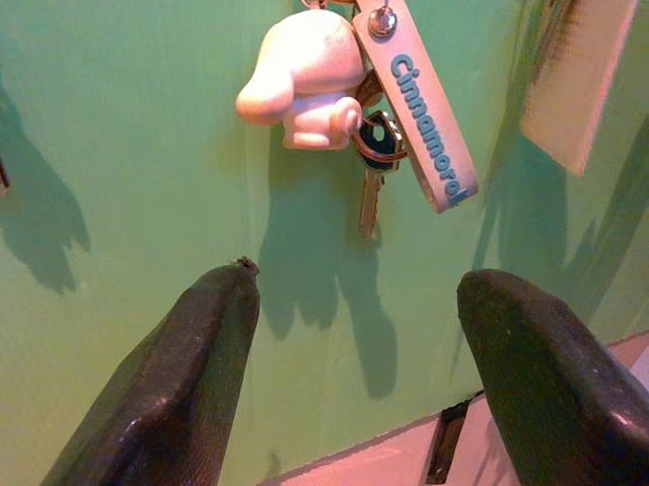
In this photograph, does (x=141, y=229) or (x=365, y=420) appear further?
(x=365, y=420)

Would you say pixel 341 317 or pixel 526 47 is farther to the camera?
pixel 341 317

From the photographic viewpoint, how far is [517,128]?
0.182m

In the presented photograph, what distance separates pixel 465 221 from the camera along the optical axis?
0.201 meters

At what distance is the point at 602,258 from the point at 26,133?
0.332 m

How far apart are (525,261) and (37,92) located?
0.795ft

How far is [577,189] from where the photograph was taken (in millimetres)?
229

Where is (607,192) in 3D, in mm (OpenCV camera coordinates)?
(168, -30, 246)

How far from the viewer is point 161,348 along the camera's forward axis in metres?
0.065

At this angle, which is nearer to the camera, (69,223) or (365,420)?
(69,223)

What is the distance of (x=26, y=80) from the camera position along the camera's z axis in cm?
10.5

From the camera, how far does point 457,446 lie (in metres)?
0.387

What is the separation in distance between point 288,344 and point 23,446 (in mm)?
110

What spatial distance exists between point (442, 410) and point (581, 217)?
0.175 m

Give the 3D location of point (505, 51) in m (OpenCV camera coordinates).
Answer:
(0.069, -0.075, 0.159)

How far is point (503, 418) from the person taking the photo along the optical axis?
0.080 meters

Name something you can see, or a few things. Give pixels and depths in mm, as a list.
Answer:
- white plush keychain [304, 67]: 106 mm

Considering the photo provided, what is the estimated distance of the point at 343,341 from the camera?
21.0 cm
